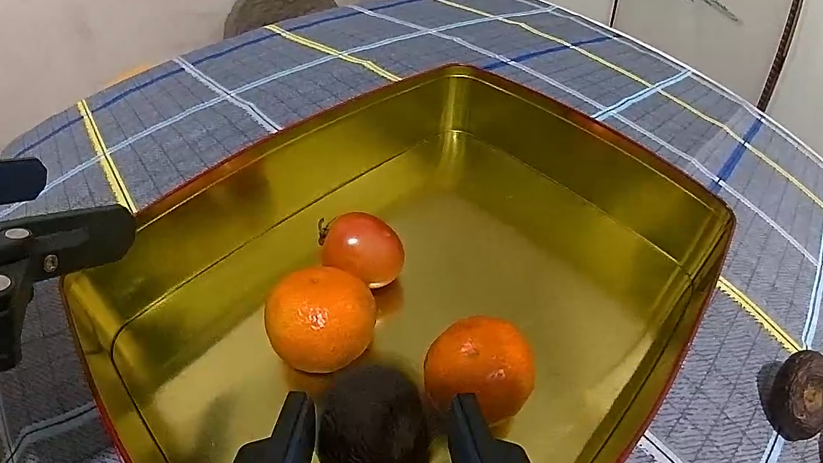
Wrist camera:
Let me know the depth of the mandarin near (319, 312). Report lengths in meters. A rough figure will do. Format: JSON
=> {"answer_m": 0.15}
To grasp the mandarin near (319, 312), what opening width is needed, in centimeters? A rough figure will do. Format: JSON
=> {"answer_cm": 4}
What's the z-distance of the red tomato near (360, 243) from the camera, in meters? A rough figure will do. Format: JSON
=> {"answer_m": 0.17}
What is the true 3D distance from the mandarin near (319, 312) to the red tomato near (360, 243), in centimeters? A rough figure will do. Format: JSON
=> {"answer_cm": 4}
